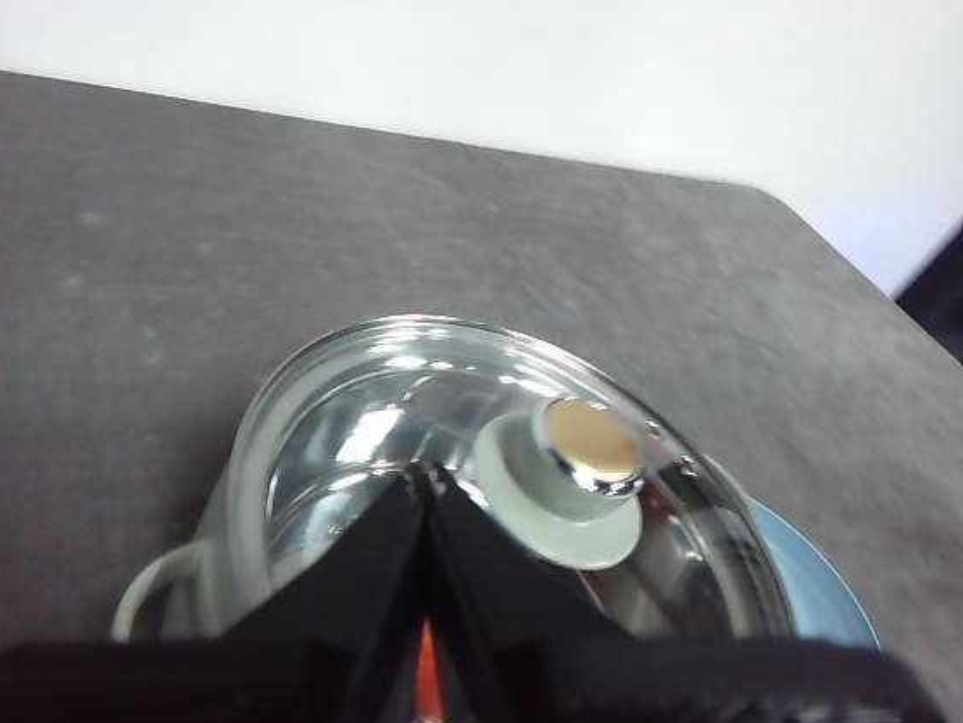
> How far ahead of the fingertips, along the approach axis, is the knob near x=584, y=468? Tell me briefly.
Estimated 13.0 cm.
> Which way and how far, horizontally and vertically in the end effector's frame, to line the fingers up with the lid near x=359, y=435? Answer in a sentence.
The alignment correction needed for the lid near x=359, y=435 in the gripper's frame is 3.1 cm left and 10.4 cm down.
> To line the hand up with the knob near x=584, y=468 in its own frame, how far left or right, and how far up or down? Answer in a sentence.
Move the gripper 5.4 cm right and 6.7 cm down.
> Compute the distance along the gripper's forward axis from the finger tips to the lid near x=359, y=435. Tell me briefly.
The lid near x=359, y=435: 22.2 cm.
